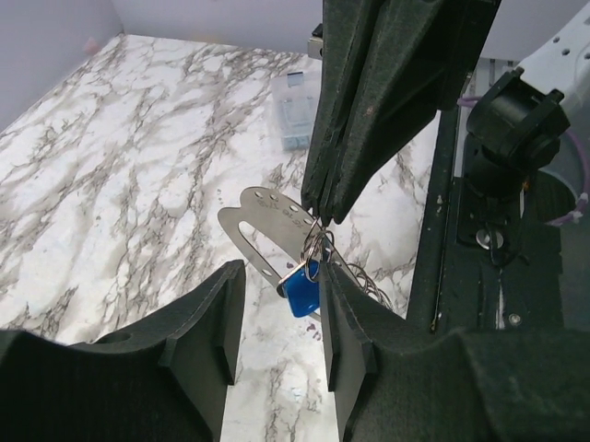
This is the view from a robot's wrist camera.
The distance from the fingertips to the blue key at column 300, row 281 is 2 centimetres.
